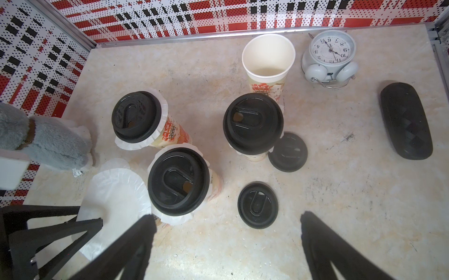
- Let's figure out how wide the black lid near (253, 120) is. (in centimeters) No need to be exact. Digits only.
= 8
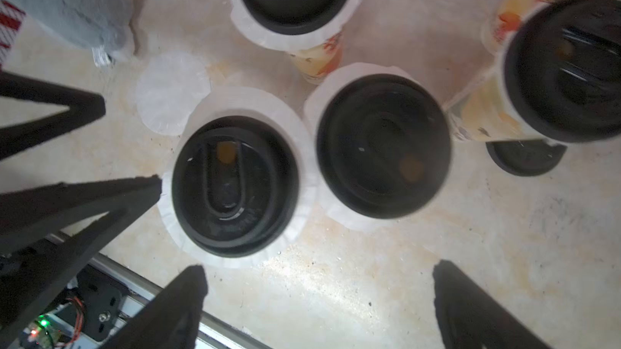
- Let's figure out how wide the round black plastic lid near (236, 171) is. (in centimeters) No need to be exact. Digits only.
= 8
